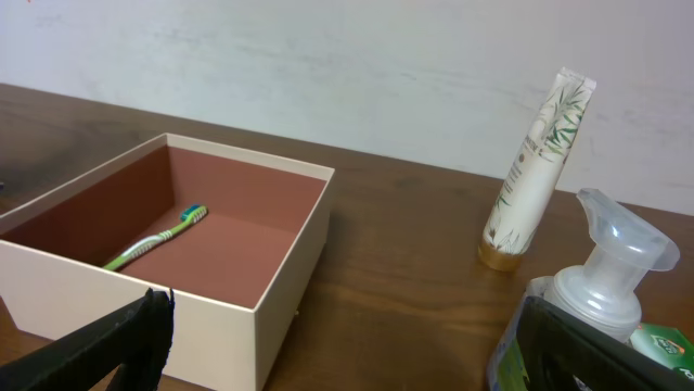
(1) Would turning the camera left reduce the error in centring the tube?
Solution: no
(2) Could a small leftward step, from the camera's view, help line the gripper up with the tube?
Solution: no
